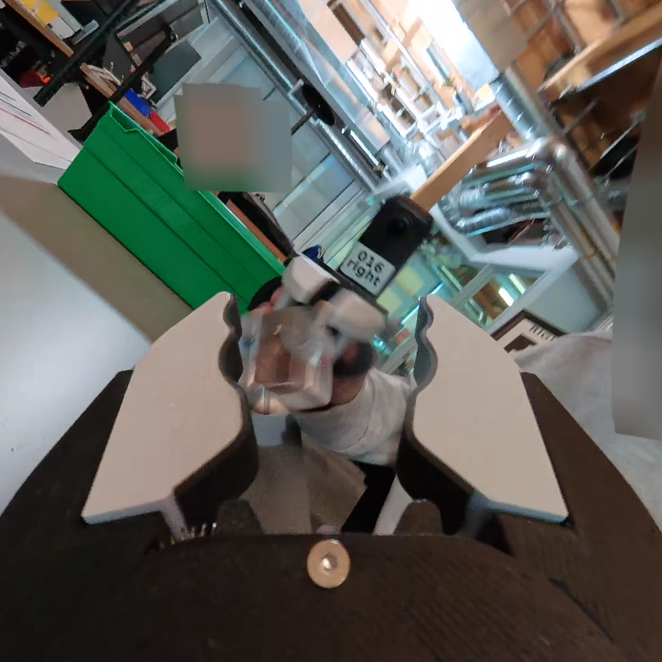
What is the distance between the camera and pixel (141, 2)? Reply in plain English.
Roughly 95.8 cm.
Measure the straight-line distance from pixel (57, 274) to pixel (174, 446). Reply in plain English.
It's about 25.1 cm.
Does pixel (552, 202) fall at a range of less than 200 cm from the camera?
No.
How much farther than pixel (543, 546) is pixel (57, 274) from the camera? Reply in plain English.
My estimate is 19.7 cm.
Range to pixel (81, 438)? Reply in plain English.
Around 7.4 cm.
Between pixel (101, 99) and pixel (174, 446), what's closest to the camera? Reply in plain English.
The nearer one is pixel (174, 446).
